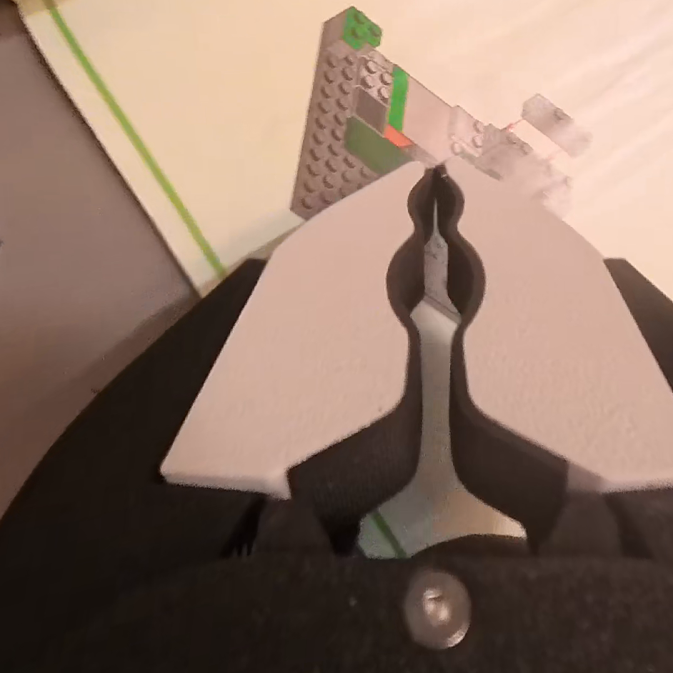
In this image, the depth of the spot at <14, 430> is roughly 0.166 metres.
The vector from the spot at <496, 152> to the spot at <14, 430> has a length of 0.142 metres.
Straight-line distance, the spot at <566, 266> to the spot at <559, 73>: 0.091 metres.
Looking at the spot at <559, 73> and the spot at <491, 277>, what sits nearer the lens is the spot at <491, 277>.
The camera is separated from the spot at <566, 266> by 0.089 metres.
